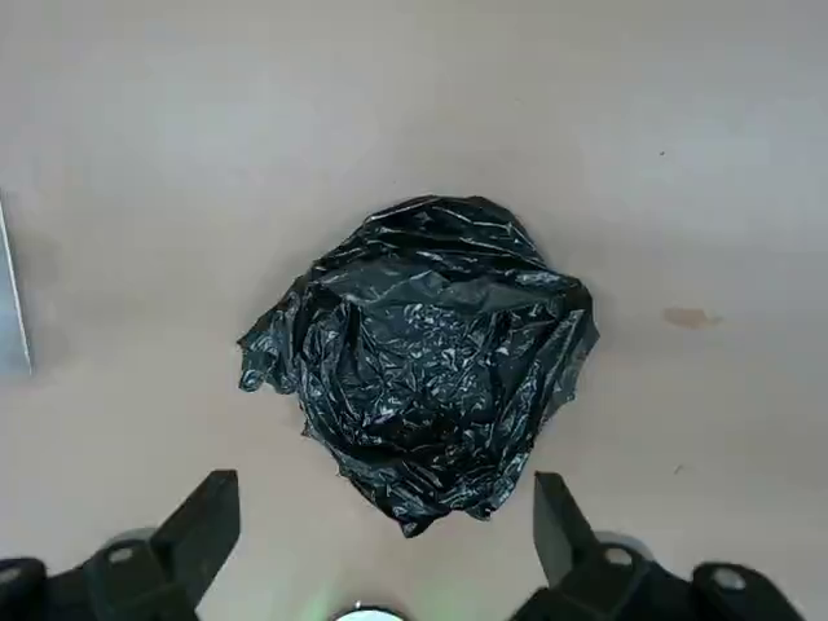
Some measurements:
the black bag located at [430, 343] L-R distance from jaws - right by 1.7 centimeters
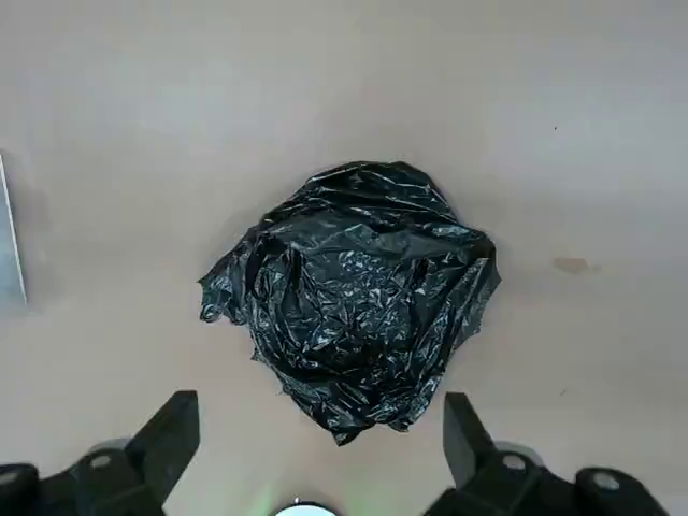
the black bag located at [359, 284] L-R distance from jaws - right by 2.0 centimeters
